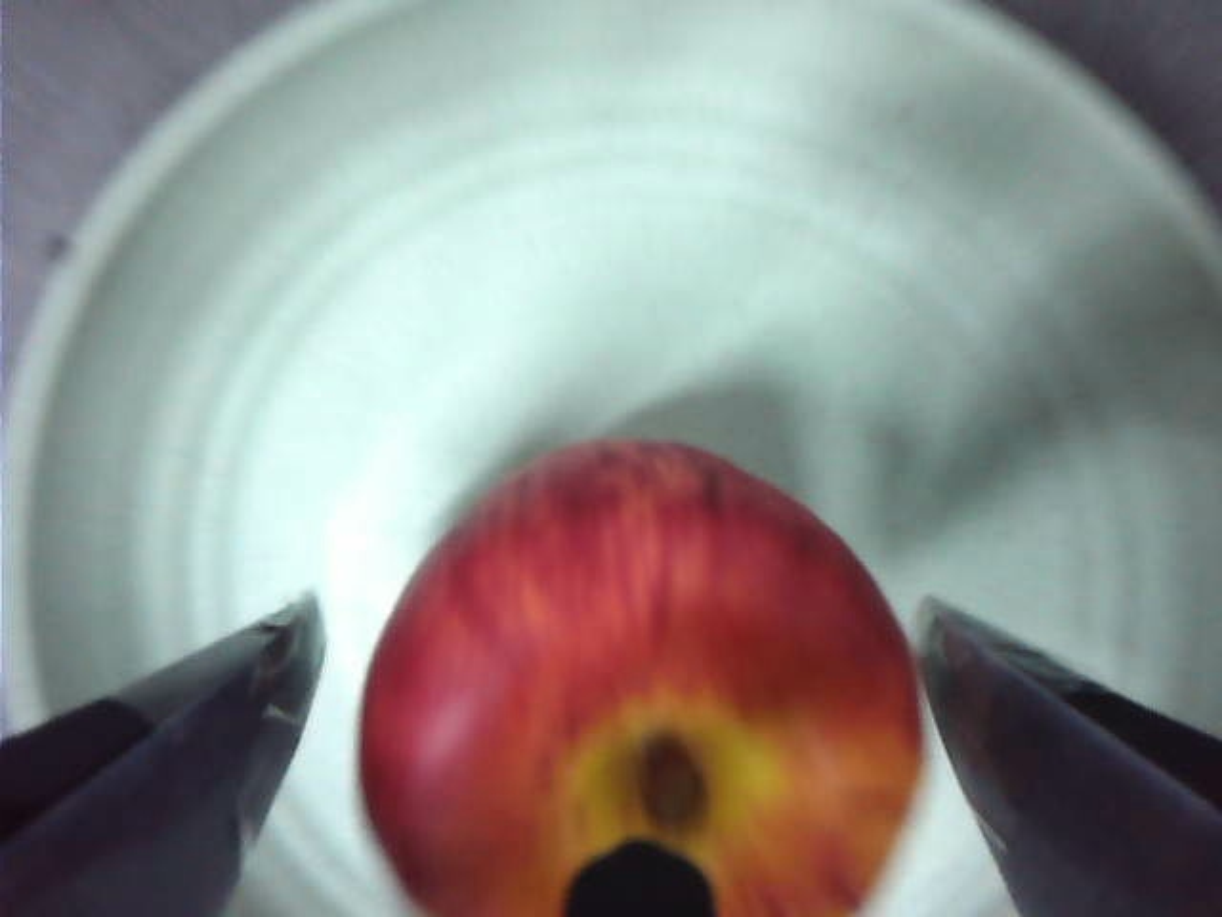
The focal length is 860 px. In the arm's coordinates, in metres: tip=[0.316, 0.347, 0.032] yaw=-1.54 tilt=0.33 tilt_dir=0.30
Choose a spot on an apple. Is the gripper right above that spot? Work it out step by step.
Apple: pixel (640, 677)
Spot straight below the gripper: (625, 622)
Error right in the image ≈ 0.006 m
Error up in the image ≈ 0.007 m, after correcting for the viewing angle (in raw pixels, the point is below the landing spot)
Image right, in the arm's axes = (cos(yaw), sin(yaw)) = (cos(-1.54), sin(-1.54)) = (0.031, -1.000)
Image up, in the arm's axes = (-sin(yaw), cos(yaw)) = (1.000, 0.031)
Move = error right · image right + error up · image up = 0.006 · (0.031, -1.000) + 0.007 · (1.000, 0.031) = (0.007, -0.006) m
Goal = tip + move = (0.316, 0.347) + (0.007, -0.006) = (0.323, 0.341) m
Length of the move = √(0.007² + (-0.006)²) = 0.009 m
Lined up (within 0.02 m)? 0.009 < 0.02, so yes
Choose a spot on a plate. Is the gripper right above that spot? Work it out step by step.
Plate: pixel (575, 251)
Spot straight below the gripper: (625, 622)
Error right in the image ≈ -0.010 m
Error up in the image ≈ 0.059 m
Image right, in the arm's axes = (cos(yaw), sin(yaw)) = (cos(-1.54), sin(-1.54)) = (0.031, -1.000)
Image up, in the arm's axes = (-sin(yaw), cos(yaw)) = (1.000, 0.031)
Move = error right · image right + error up · image up = -0.010 · (0.031, -1.000) + 0.059 · (1.000, 0.031) = (0.059, 0.012) m
Goal = tip + move = (0.316, 0.347) + (0.059, 0.012) = (0.375, 0.359) m
Length of the move = √(0.059² + 0.012²) = 0.060 m
Lined up (within 0.02 m)? 0.060 ≥ 0.02, so no
